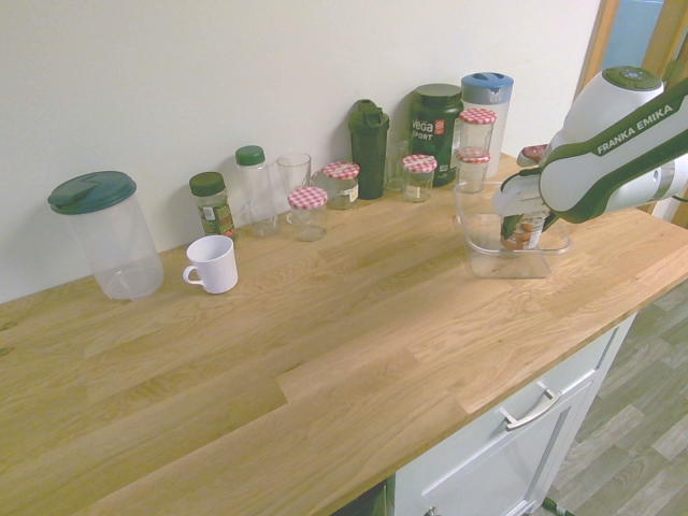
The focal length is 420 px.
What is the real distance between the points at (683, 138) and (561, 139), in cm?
23.1
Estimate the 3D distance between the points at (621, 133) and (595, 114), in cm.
12.6
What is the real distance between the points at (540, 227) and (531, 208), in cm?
12.2
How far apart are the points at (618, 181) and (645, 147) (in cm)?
4.4
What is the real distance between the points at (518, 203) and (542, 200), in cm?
4.3
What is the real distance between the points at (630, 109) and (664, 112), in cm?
13.7
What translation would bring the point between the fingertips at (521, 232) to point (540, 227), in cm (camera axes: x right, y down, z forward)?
3.2, -1.0, -0.7
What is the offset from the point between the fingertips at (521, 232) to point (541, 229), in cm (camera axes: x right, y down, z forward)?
3.3, -0.6, -1.0
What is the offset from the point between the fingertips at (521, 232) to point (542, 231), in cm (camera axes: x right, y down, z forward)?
3.5, -0.1, -1.0
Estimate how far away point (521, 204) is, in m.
0.69
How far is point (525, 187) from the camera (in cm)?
65.3
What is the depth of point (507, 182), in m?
0.66
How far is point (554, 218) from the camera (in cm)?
77.4
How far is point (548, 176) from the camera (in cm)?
52.6
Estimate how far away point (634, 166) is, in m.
0.43
